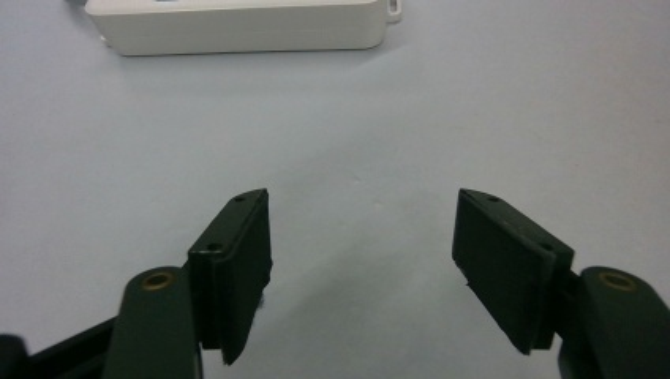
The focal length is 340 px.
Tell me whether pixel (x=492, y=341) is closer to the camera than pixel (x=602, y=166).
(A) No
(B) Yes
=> B
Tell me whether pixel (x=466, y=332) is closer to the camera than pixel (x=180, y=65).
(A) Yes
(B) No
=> A
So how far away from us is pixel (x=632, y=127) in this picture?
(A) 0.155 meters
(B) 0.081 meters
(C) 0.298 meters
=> A
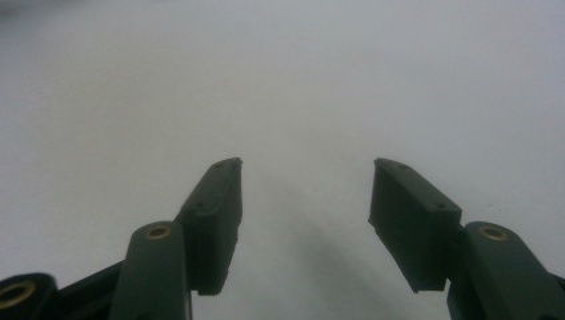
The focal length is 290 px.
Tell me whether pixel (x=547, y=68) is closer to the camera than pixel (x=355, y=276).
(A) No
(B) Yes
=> A
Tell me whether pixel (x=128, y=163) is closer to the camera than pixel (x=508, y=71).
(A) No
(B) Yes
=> B
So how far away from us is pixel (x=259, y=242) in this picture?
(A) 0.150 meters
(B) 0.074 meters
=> A
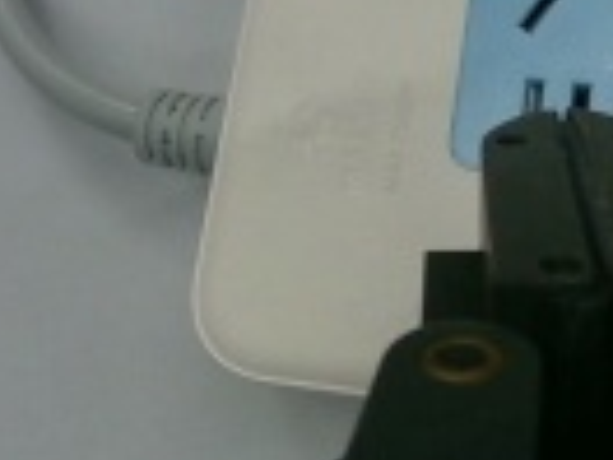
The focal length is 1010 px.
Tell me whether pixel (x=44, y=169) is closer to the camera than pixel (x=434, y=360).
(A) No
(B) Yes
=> A
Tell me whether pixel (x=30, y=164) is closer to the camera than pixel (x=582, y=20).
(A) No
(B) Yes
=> A
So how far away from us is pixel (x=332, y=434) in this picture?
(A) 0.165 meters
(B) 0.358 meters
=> A
